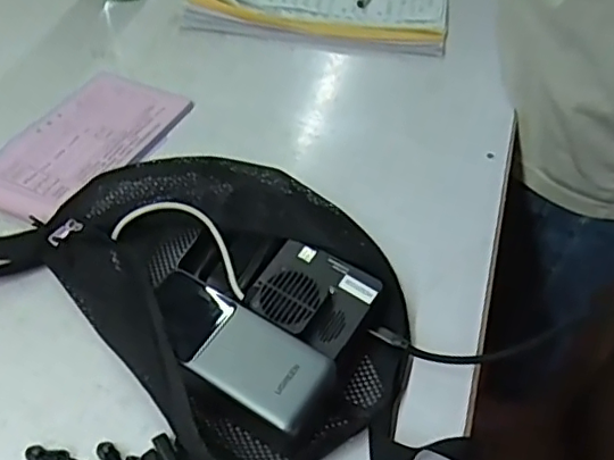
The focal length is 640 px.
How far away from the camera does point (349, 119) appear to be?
2.011ft

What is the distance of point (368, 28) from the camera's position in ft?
2.290

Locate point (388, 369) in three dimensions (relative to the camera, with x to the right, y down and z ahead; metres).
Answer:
(0.053, 0.091, 0.417)

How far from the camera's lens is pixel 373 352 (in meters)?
0.426

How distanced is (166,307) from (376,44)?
0.411m

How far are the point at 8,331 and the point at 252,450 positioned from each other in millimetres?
194

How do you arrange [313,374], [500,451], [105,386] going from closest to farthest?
1. [313,374]
2. [105,386]
3. [500,451]

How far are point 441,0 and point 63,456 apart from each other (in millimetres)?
611

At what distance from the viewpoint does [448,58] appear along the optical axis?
0.677 metres

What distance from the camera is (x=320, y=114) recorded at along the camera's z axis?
24.23 inches

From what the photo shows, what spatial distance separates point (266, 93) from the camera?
625mm

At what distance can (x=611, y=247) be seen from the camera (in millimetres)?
668

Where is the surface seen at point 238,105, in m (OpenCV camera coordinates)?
(-0.065, -0.118, 0.611)

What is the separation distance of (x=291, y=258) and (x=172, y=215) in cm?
9.4

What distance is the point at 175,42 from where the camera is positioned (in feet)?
2.252

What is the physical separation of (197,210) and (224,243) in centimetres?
3.1

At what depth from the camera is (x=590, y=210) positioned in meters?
0.619

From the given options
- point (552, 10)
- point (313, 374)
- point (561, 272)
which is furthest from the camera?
point (561, 272)

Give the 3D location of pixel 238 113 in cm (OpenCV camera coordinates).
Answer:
(-6.4, -10.9, 60.2)

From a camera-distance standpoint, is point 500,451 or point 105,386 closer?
point 105,386

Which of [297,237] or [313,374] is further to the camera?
[297,237]

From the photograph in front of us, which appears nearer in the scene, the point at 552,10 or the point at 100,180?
the point at 100,180

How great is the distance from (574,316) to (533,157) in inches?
11.39
